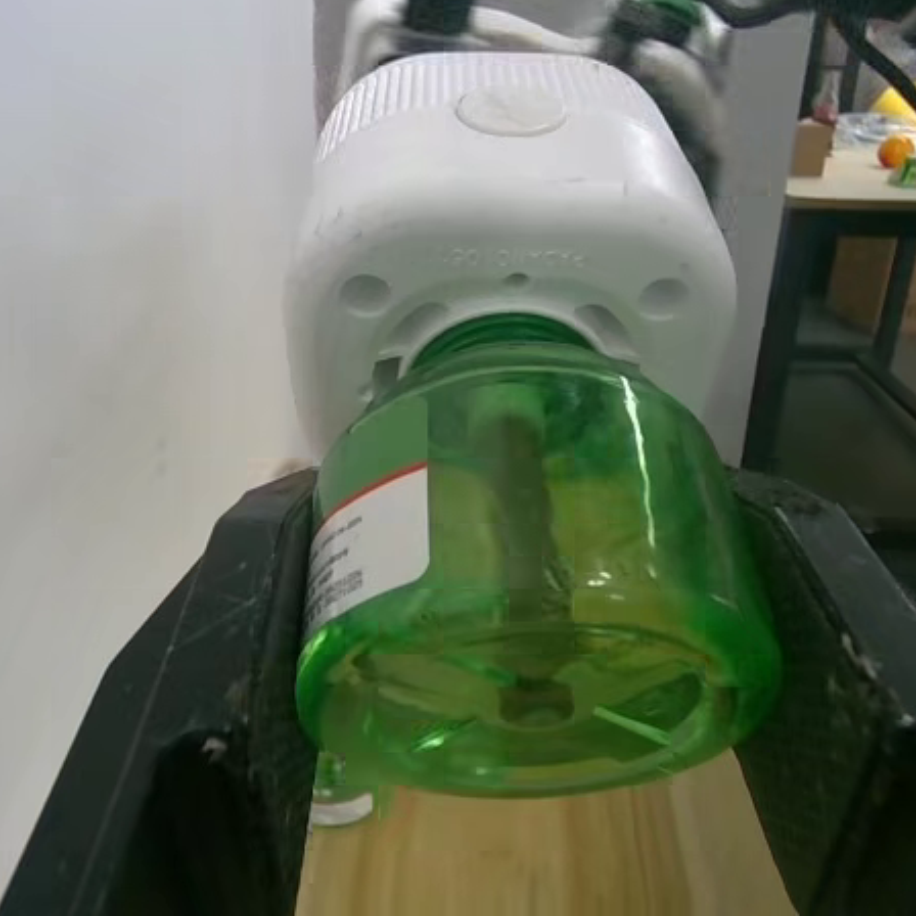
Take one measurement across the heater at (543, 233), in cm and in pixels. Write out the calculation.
Actual span ≈ 4.8 cm
Endpoints: (291, 265), (711, 213)
Span in the image = sqrt((711 - 291)^2 + (265 - 213)^2) = 423 px
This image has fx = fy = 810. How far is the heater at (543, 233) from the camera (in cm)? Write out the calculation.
Distance = focal length * actual span / span in the image = 810 * 4.8 / 423 = 9.2 cm
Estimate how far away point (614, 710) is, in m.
0.075
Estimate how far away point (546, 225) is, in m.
0.088
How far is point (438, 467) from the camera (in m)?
0.070
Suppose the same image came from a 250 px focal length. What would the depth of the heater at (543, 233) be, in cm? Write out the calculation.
Distance = focal length * actual span / span in the image = 250 * 4.8 / 423 = 2.8 cm
